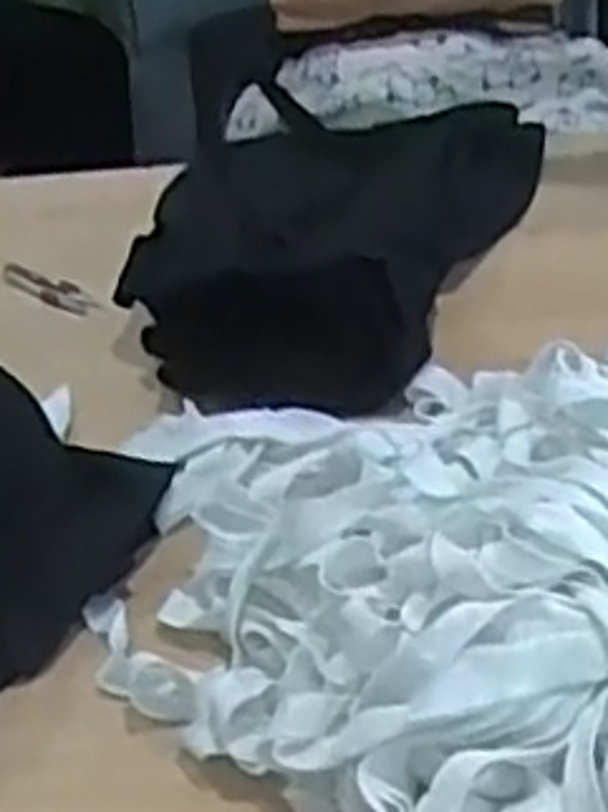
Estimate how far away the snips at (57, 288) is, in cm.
110.0
